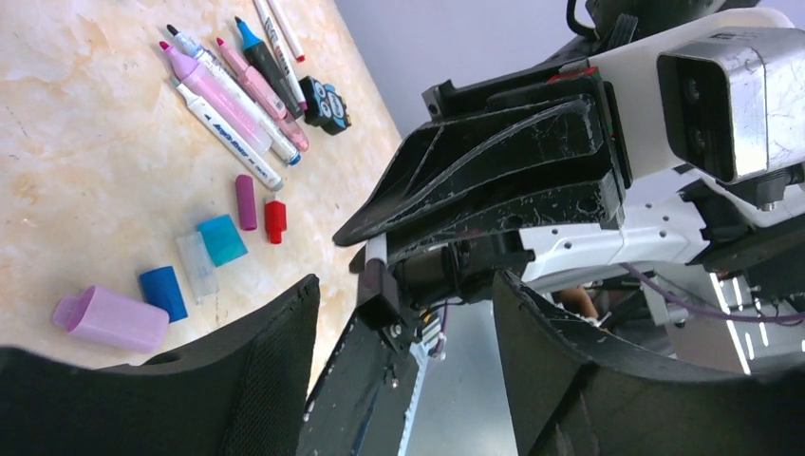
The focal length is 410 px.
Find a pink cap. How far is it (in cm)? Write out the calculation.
Location: (102, 317)
Edges: (103, 343), (119, 294)
Span in the image = √((119 - 103)² + (343 - 294)²) = 52 px
Real span ≈ 2.3 cm
Depth = focal length · real span / span in the image = 410 · 2.3 / 52 = 18.1 cm
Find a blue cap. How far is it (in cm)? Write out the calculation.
Location: (158, 280)
Edges: (154, 269), (171, 321)
Span in the image = √((171 - 154)² + (321 - 269)²) = 55 px
Real span ≈ 3.0 cm
Depth = focal length · real span / span in the image = 410 · 3.0 / 55 = 22.4 cm
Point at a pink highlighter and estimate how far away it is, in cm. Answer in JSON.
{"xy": [191, 71], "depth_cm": 29.2}
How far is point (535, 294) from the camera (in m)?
0.12
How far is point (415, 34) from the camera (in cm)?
65.3
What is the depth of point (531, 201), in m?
0.18
